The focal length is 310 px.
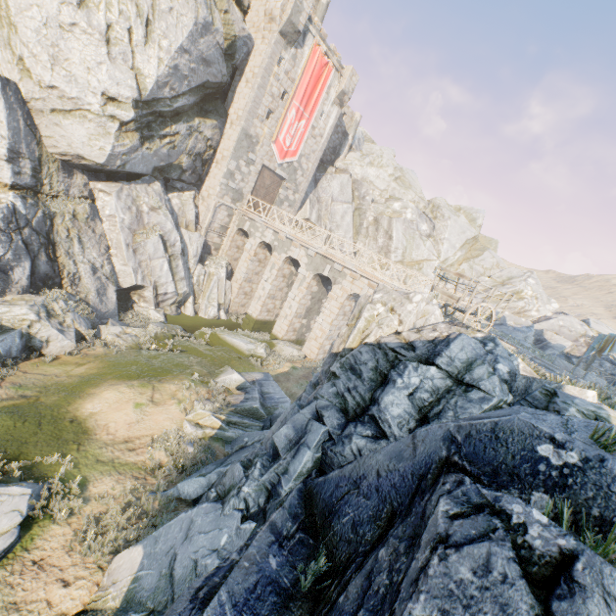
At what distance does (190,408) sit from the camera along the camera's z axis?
12.1m

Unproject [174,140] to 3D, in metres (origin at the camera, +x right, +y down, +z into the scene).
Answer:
(-8.67, -10.90, 20.44)

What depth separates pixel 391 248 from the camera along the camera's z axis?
116ft

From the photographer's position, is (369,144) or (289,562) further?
(369,144)

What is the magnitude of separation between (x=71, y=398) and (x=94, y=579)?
6.64 metres

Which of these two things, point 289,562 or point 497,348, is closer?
point 289,562

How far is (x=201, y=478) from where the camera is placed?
8.79 metres

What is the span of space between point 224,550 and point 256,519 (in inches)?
28.7

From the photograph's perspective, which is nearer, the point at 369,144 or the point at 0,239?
the point at 0,239

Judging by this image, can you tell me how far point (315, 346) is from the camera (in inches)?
817

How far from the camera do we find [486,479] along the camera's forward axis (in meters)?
3.45

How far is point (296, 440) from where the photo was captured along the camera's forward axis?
22.2ft

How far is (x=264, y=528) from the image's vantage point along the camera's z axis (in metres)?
4.52

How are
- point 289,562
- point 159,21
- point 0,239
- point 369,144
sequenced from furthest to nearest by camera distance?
point 369,144, point 159,21, point 0,239, point 289,562

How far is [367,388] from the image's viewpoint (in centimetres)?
673

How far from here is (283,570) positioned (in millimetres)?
4018

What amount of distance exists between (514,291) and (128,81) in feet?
119

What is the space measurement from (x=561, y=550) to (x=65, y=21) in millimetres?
24001

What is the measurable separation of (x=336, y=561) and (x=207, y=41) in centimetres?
2563

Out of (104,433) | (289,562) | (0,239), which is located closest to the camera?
(289,562)

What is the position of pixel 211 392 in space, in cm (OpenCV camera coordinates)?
(-414, 360, 1338)

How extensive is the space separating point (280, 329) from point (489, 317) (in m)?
14.6

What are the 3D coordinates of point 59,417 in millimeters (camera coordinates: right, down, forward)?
(-8078, 3564, 10188)
